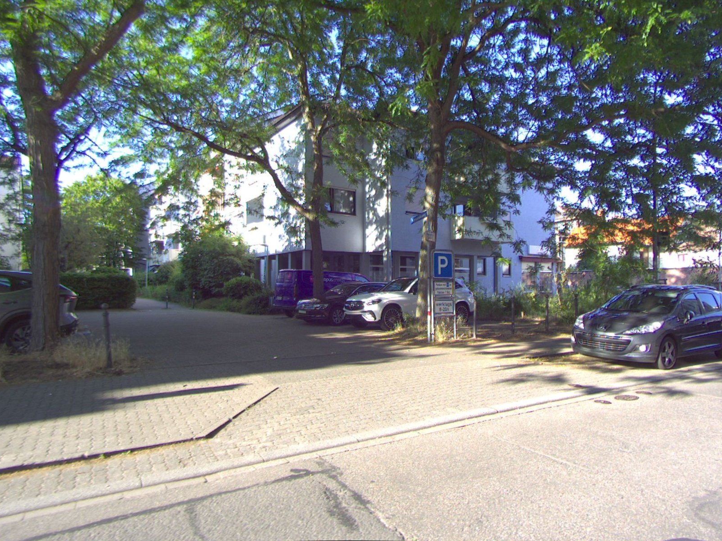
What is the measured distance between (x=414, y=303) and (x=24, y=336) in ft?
29.3

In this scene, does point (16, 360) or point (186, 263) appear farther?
point (186, 263)

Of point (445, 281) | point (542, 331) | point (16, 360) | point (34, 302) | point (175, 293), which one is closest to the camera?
point (16, 360)

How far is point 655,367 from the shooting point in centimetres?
805

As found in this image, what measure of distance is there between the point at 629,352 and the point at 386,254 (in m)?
14.8

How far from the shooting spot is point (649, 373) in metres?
7.50

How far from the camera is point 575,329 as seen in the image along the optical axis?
29.4 ft

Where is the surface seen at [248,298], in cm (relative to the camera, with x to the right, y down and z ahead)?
(-547, 129, 2143)

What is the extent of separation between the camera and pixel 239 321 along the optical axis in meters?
15.4

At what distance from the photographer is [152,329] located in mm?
12586

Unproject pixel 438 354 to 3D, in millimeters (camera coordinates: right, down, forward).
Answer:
(1536, 1594, 8813)

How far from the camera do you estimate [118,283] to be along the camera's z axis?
2215 centimetres

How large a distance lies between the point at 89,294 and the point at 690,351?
2351 centimetres

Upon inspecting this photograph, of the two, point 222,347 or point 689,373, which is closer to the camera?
point 689,373

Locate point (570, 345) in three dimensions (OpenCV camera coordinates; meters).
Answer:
(4.42, 1.52, 9.46)

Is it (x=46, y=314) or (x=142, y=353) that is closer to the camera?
(x=46, y=314)

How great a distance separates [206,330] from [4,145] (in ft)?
27.3

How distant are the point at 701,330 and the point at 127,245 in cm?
5566

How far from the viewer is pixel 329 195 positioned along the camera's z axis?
75.7 ft

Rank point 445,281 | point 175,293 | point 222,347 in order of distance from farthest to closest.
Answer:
point 175,293, point 445,281, point 222,347

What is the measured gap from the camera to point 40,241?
24.3 feet

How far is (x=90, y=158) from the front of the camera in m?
14.8

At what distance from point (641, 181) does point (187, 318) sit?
49.6 ft
